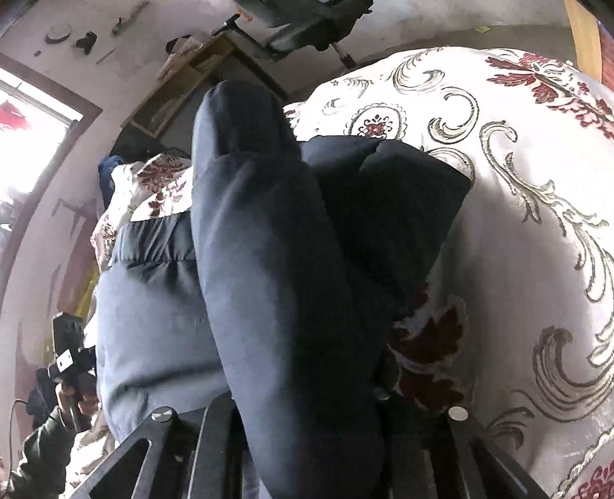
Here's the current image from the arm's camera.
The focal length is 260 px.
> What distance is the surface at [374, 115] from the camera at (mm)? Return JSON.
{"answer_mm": 216}
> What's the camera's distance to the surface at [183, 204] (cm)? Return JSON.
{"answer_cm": 49.5}
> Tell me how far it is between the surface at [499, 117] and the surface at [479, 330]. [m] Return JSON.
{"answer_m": 0.146}
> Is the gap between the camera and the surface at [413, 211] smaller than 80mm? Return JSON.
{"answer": false}
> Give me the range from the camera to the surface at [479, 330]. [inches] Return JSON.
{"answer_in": 4.2}
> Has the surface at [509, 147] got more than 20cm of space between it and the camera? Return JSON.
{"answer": false}
